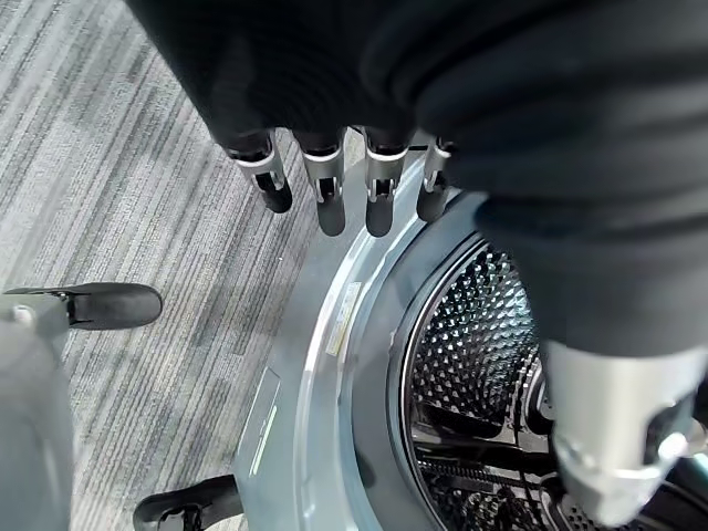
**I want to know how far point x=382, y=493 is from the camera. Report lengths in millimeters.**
279 millimeters

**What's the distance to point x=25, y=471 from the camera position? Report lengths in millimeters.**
187 millimeters

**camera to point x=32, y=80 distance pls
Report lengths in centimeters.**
43.4 centimeters

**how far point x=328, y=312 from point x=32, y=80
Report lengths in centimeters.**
48.3 centimeters

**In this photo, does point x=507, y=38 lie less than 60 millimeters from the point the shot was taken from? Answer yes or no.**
Yes

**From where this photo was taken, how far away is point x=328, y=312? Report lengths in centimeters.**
39.1 centimeters

